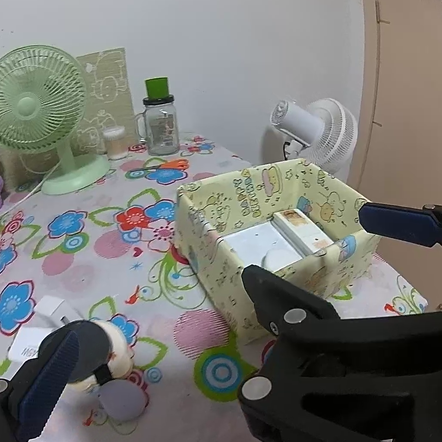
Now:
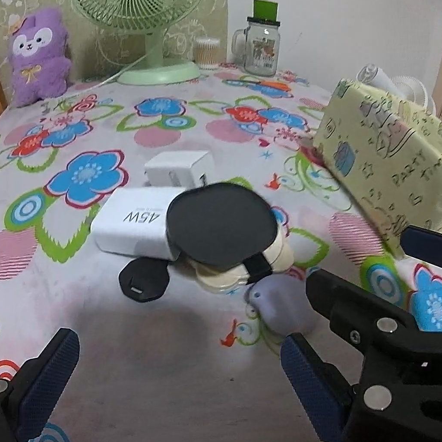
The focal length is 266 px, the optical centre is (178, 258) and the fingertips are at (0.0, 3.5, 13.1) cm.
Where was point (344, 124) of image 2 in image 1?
[185, 230]
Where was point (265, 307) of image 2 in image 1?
[105, 404]
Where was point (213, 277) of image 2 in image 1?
[75, 384]
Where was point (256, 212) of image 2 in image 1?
[95, 341]
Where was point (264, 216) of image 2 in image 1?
[102, 342]
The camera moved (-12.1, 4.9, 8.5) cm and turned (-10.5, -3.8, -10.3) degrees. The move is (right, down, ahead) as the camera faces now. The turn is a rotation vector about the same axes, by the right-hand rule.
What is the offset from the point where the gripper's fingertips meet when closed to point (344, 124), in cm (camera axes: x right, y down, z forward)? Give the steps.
Same point in image 1: (185, 230)
Lens distortion: too large to triangulate
Estimated depth: about 19.2 cm
Right of the camera: about 15.7 cm
Down from the camera: about -12.7 cm
From the fingertips = (right, down, depth) - fingertips = (15.7, -12.7, 19.2) - (0.0, 3.5, 13.1) = (15.7, -16.2, 6.1) cm
Would closing now pinch that exact spot? no
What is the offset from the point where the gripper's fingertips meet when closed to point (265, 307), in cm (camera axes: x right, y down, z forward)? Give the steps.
Same point in image 1: (105, 404)
Lens distortion: too large to triangulate
Estimated depth: about 14.4 cm
Right of the camera: about 5.0 cm
Down from the camera: about 2.8 cm
From the fingertips = (right, down, depth) - fingertips = (5.0, 2.8, 14.4) - (0.0, 3.5, 13.1) = (5.0, -0.7, 1.3) cm
Would closing now pinch that exact spot? maybe
